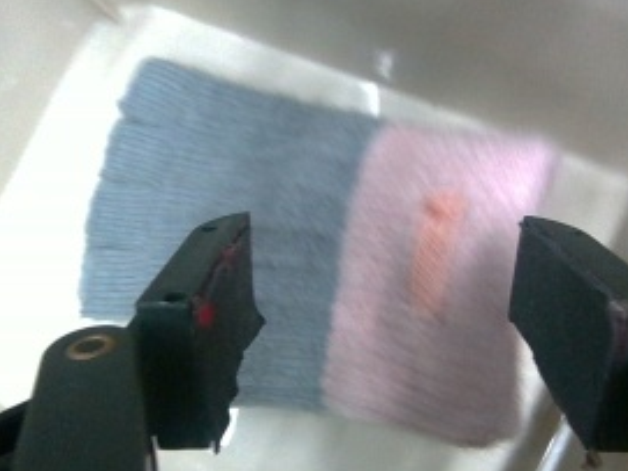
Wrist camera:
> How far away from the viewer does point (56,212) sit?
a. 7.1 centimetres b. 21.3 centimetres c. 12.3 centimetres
b
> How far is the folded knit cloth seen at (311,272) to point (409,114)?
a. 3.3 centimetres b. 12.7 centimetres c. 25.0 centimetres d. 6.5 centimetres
d
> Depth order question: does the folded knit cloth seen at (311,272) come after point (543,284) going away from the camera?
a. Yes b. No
a
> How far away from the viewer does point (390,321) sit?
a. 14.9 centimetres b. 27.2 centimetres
a
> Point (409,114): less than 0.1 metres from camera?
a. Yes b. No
b
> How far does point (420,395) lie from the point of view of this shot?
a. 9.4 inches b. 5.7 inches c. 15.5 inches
b
